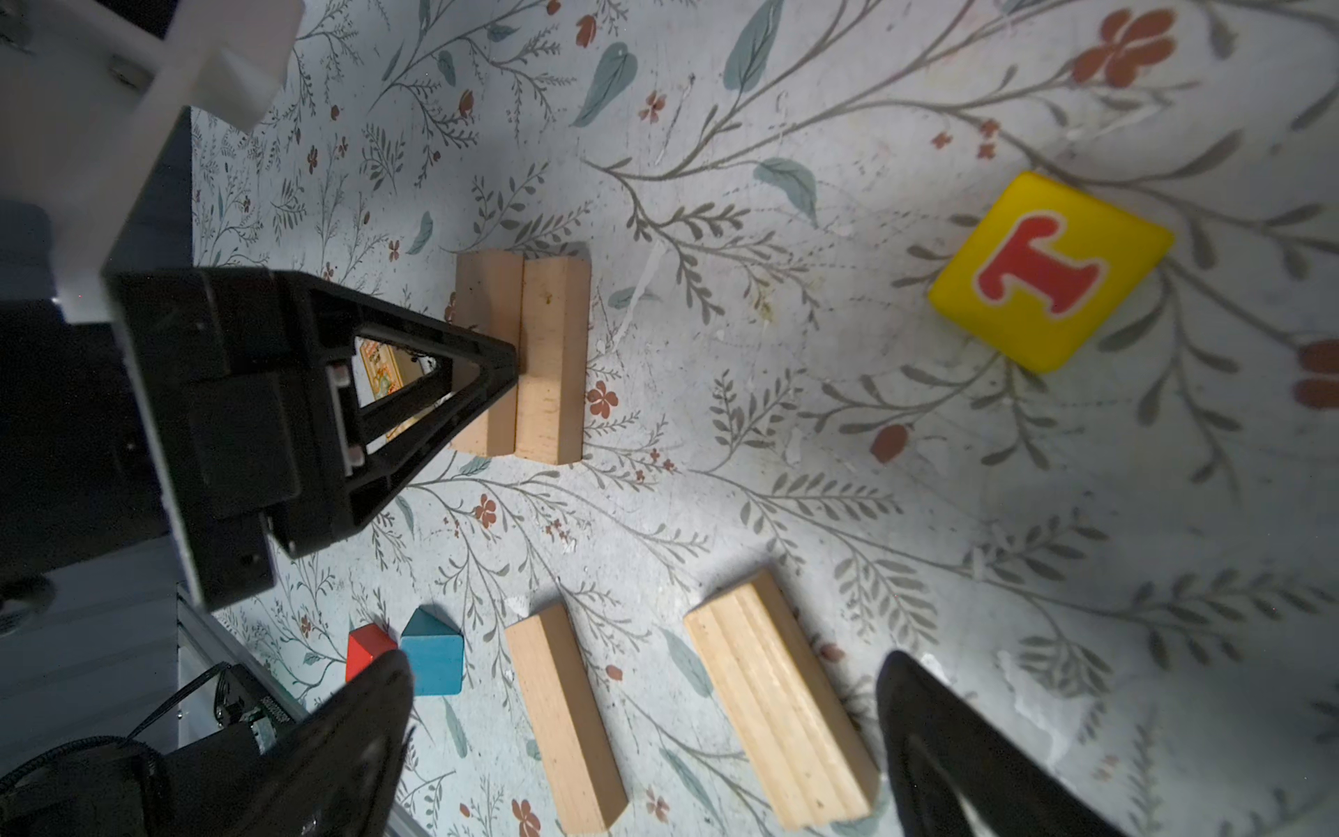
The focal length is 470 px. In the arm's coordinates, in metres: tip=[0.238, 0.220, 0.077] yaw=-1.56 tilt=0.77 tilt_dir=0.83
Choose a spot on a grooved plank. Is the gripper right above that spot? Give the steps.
Grooved plank: at (779, 695)
Going straight down, the gripper lands at: (745, 595)
Error right in the image ≈ 0.009 m
Error up in the image ≈ -0.026 m
Image right, in the arm's axes = (cos(yaw), sin(yaw)) = (cos(-1.56), sin(-1.56)) = (0.011, -1.000)
Image up, in the arm's axes = (-sin(yaw), cos(yaw)) = (1.000, 0.011)
Move = error right · image right + error up · image up = 0.009 · (0.011, -1.000) + (-0.026) · (1.000, 0.011) = (-0.026, -0.009) m
Goal = tip + move = (0.238, 0.220) + (-0.026, -0.009) = (0.212, 0.211) m
Length of the move = √((-0.026)² + (-0.009)²) = 0.028 m
Lined up (within 0.02 m)? 0.028 ≥ 0.02, so no
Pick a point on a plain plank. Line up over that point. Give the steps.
Plain plank: at (566, 716)
Going straight down, the gripper lands at: (745, 595)
Error right in the image ≈ -0.075 m
Error up in the image ≈ -0.058 m
Image right, in the arm's axes = (cos(yaw), sin(yaw)) = (cos(-1.56), sin(-1.56)) = (0.011, -1.000)
Image up, in the arm's axes = (-sin(yaw), cos(yaw)) = (1.000, 0.011)
Move = error right · image right + error up · image up = -0.075 · (0.011, -1.000) + (-0.058) · (1.000, 0.011) = (-0.059, 0.074) m
Goal = tip + move = (0.238, 0.220) + (-0.059, 0.074) = (0.179, 0.294) m
Length of the move = √((-0.059)² + 0.074²) = 0.095 m
Lined up to begin with (within 0.02 m)? 0.095 ≥ 0.02, so no
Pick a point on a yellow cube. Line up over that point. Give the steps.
Yellow cube: at (1051, 273)
Going straight down, the gripper lands at: (745, 595)
Error right in the image ≈ 0.070 m
Error up in the image ≈ 0.075 m
Image right, in the arm's axes = (cos(yaw), sin(yaw)) = (cos(-1.56), sin(-1.56)) = (0.011, -1.000)
Image up, in the arm's axes = (-sin(yaw), cos(yaw)) = (1.000, 0.011)
Move = error right · image right + error up · image up = 0.070 · (0.011, -1.000) + 0.075 · (1.000, 0.011) = (0.076, -0.069) m
Goal = tip + move = (0.238, 0.220) + (0.076, -0.069) = (0.314, 0.151) m
Length of the move = √(0.076² + (-0.069)²) = 0.103 m
Lined up to begin with (within 0.02 m)? 0.103 ≥ 0.02, so no
